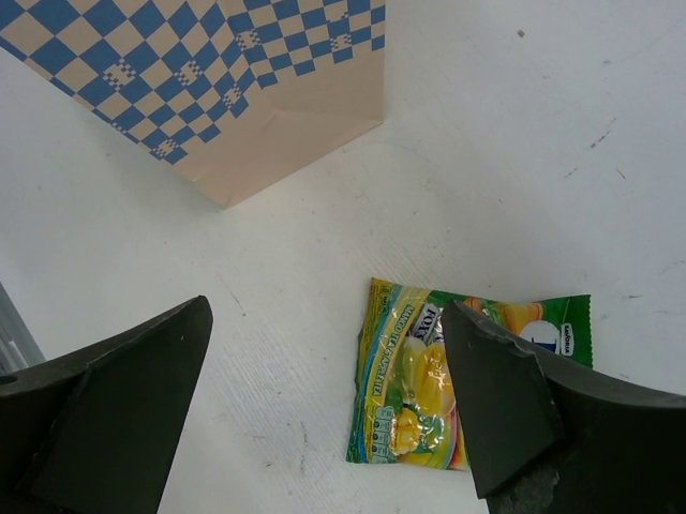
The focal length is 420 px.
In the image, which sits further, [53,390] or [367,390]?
[367,390]

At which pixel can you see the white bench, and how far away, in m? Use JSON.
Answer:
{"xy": [536, 161], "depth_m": 0.339}

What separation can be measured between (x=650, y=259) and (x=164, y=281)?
1.266 feet

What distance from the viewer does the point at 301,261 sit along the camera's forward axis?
33.8cm

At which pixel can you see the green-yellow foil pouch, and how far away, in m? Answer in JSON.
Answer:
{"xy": [402, 397], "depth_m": 0.297}

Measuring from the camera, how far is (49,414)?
2.69 inches

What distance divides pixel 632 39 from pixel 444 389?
0.330 metres

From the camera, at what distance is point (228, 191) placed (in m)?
0.318

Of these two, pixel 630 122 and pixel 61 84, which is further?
pixel 630 122

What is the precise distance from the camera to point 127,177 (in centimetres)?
35.6

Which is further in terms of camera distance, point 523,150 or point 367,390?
point 523,150

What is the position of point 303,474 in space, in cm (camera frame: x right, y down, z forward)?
(-3.0, 16.0, 31.6)

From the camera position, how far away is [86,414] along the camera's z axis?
0.256 feet

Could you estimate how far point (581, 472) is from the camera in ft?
0.215

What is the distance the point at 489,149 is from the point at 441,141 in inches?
1.56

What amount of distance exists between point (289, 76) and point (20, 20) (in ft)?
0.449

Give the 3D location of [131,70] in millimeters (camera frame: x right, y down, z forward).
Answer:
(-90, -82, 176)

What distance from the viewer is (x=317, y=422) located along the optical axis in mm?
321

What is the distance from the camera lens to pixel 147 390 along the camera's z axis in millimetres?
102
